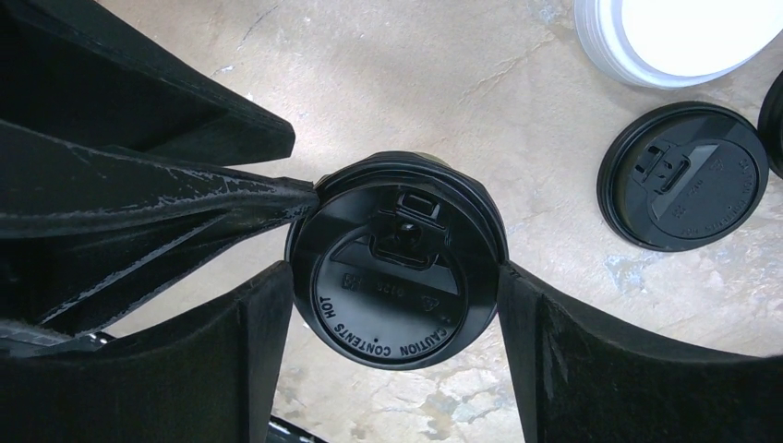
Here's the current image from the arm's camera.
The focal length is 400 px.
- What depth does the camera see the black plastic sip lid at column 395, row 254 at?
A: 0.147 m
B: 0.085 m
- A
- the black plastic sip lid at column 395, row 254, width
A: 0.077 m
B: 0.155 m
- A
